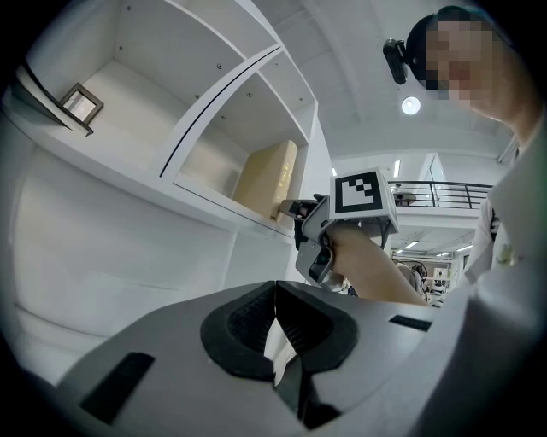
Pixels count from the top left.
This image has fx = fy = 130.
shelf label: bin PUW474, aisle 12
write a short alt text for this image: fisheye view from a gripper of a person reaching toward a white shelf unit in a bright indoor space.
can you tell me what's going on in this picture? a person with a camera on their head is using a hand-held gripper near a tan, box-like object on a white shelf, seen from another gripper.
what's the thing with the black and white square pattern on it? a white box with a printed marker
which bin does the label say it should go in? it should go in bin PUW474.
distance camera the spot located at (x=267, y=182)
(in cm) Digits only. 30.4
